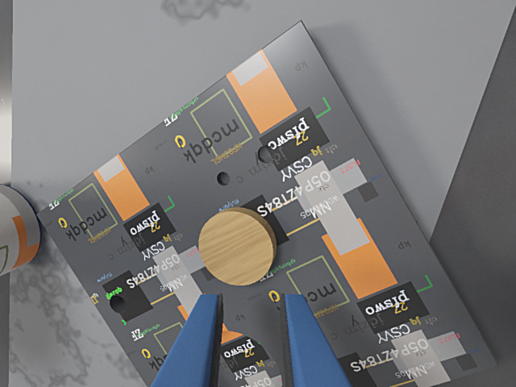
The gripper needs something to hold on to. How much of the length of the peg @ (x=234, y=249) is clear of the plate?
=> Approx. 0.7 cm
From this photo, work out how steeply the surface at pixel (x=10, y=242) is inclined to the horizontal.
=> Approx. 90°
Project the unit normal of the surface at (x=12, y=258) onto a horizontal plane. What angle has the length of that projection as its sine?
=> Approx. 90°
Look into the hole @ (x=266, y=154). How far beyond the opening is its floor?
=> Approx. 0.3 cm
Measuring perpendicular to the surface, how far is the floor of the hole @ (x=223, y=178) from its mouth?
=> Approx. 0.5 cm
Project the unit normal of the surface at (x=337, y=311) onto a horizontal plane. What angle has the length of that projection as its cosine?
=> Approx. 90°
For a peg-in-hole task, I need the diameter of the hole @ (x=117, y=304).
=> Approx. 1.1 cm
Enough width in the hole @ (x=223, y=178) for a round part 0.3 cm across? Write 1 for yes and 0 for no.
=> 1
